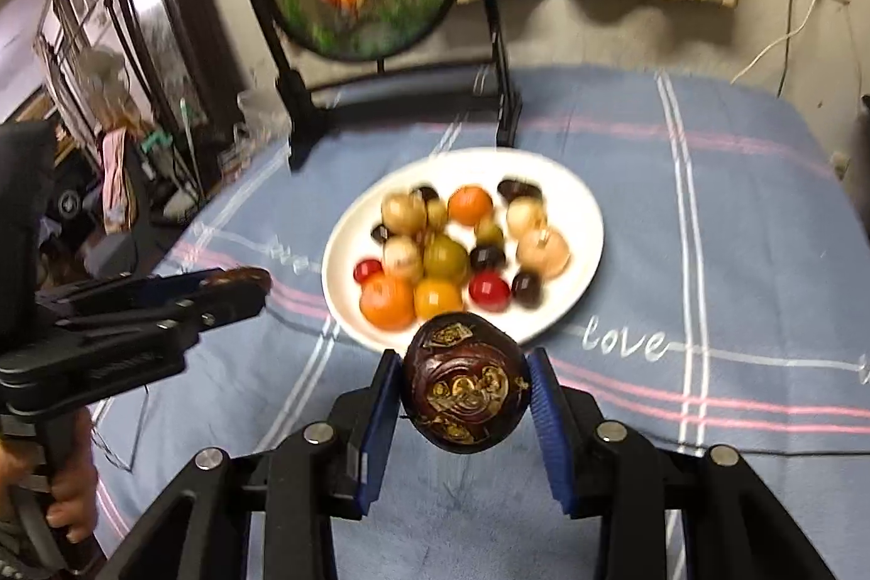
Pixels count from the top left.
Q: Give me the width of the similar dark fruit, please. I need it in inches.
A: approx. 1.6 in
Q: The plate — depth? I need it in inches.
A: approx. 13.1 in
